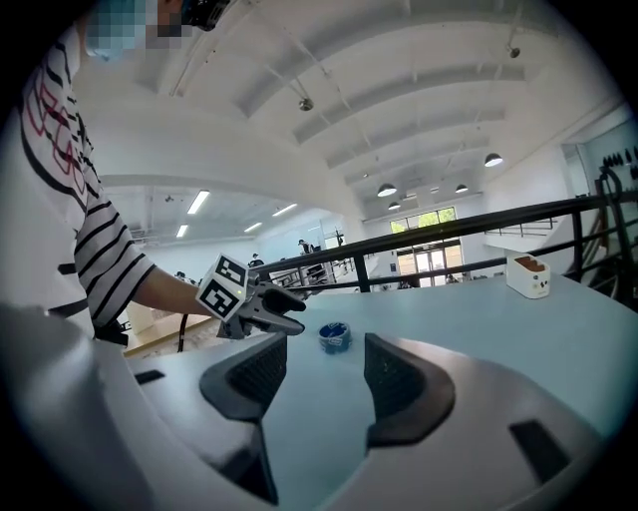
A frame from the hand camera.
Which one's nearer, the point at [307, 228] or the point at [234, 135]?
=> the point at [234, 135]
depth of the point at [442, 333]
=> roughly 0.29m
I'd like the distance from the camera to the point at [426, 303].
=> roughly 0.46m
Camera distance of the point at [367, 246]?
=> roughly 0.79m
